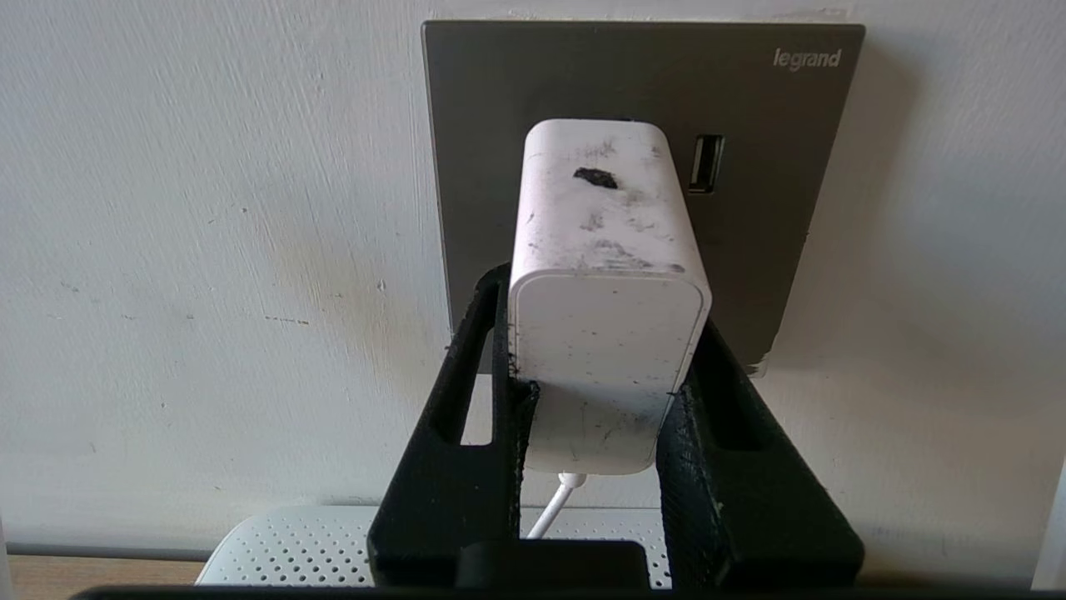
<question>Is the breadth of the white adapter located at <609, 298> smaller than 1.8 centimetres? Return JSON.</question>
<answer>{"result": false}</answer>
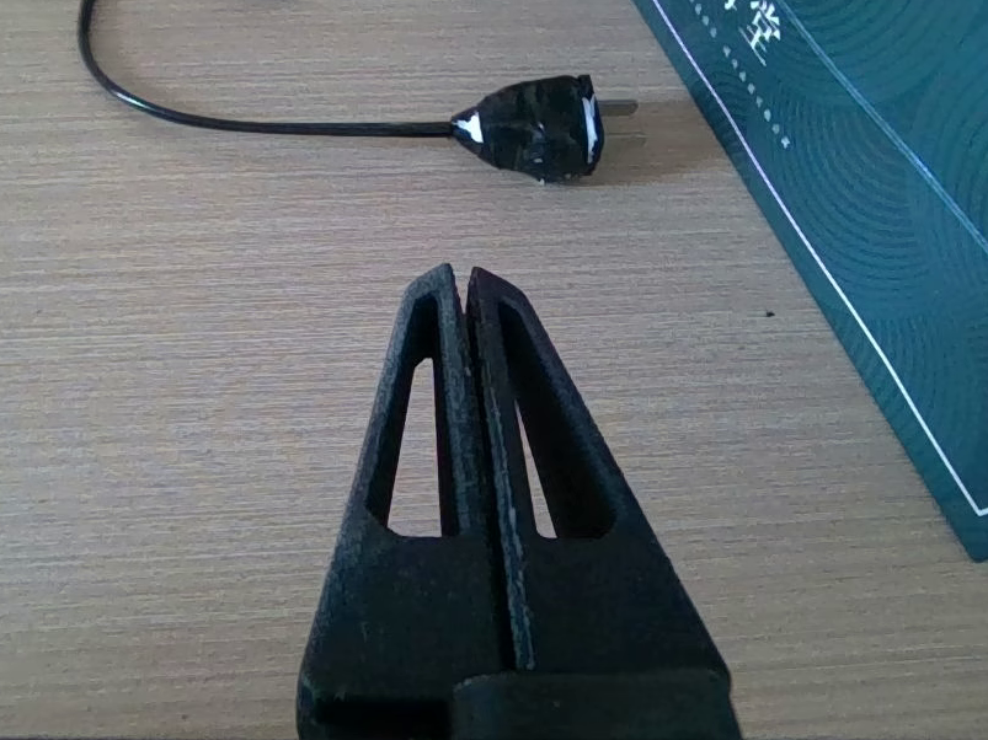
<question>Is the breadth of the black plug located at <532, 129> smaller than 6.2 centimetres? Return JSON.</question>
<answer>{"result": true}</answer>
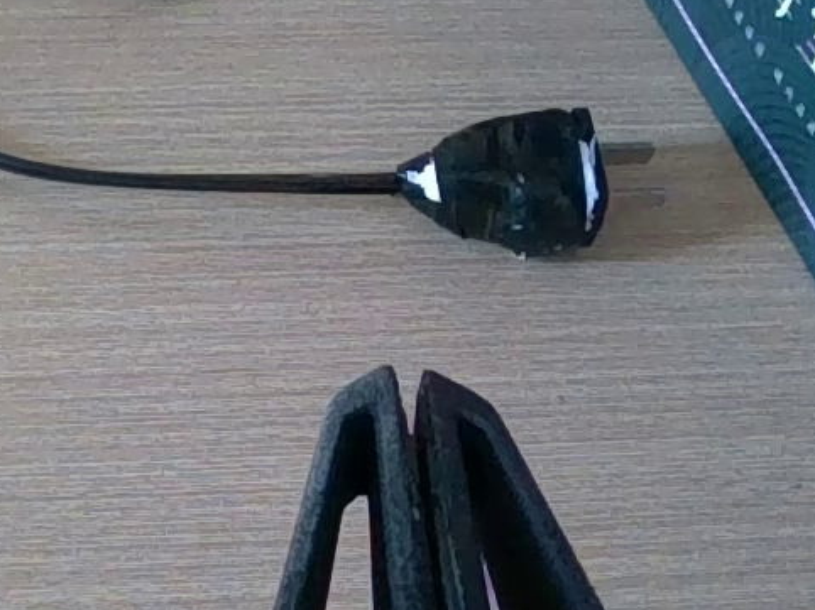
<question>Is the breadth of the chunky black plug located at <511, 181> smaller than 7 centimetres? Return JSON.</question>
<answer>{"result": true}</answer>
